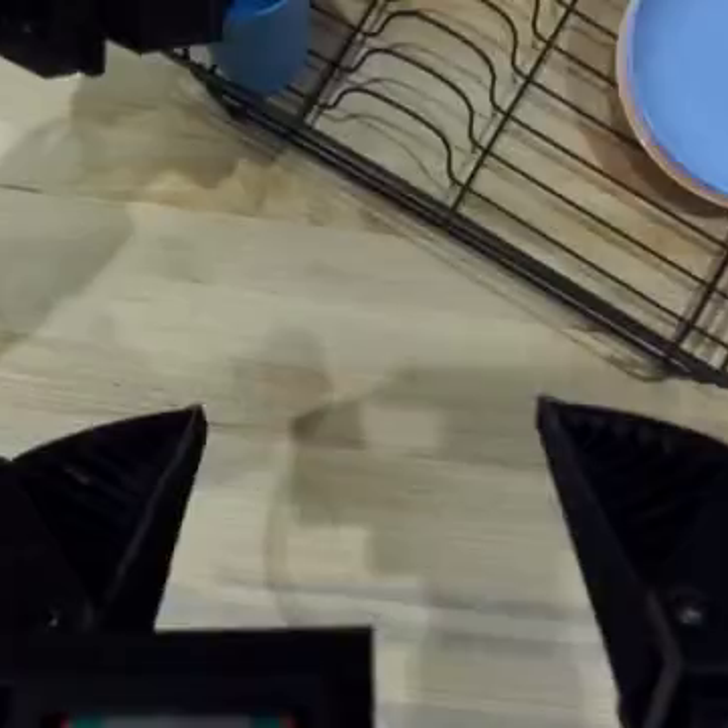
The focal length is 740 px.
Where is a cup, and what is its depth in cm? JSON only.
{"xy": [261, 37], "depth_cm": 37.6}
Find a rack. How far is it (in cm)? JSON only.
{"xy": [516, 183], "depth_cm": 47.8}
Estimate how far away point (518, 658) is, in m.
0.453
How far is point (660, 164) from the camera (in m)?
0.434
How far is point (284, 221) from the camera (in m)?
0.471
